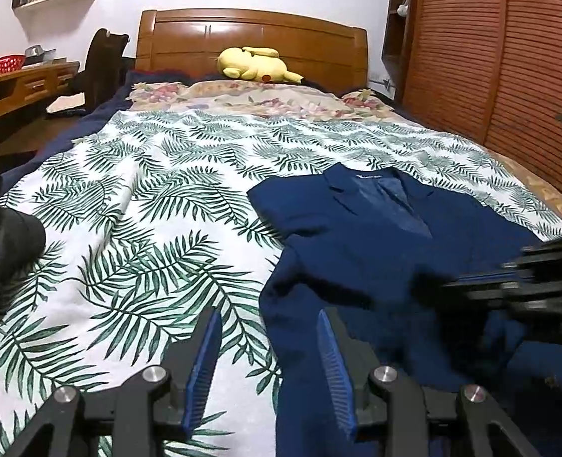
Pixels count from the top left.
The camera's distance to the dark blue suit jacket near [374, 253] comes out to 310 mm.
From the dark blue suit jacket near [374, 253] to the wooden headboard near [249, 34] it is 1751 mm.
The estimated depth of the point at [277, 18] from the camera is 1583 mm.
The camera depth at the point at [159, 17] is 1427 mm.
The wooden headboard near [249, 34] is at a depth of 1570 mm.
